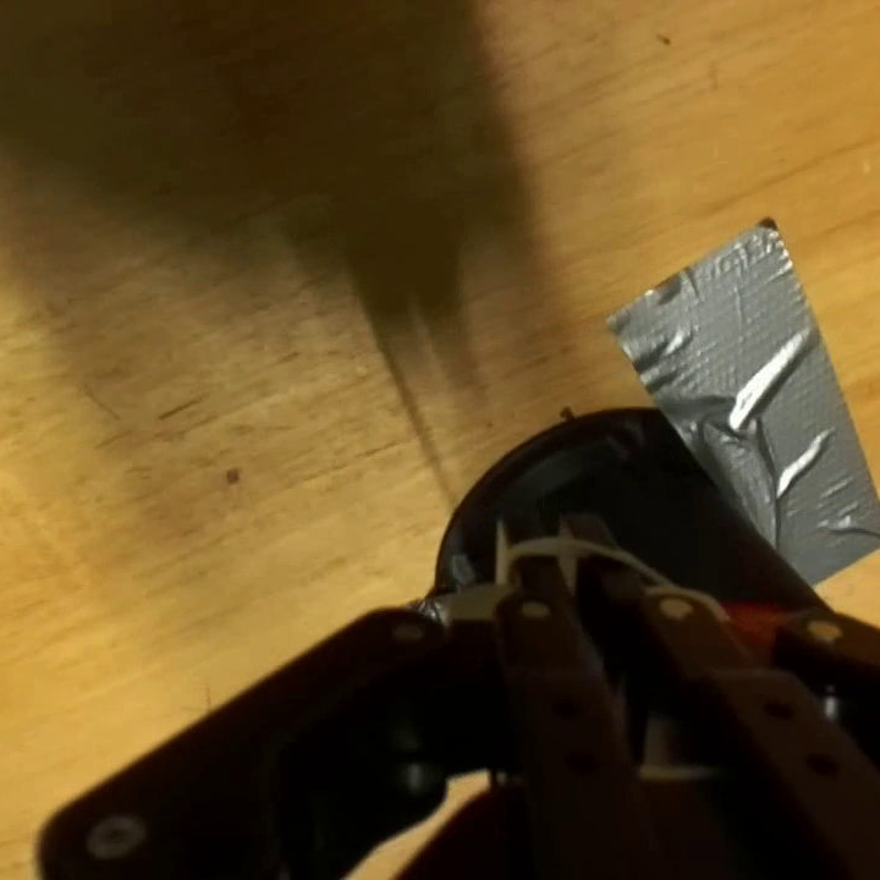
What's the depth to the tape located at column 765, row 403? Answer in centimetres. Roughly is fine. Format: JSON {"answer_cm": 26}
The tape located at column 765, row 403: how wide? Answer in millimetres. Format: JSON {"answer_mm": 46}
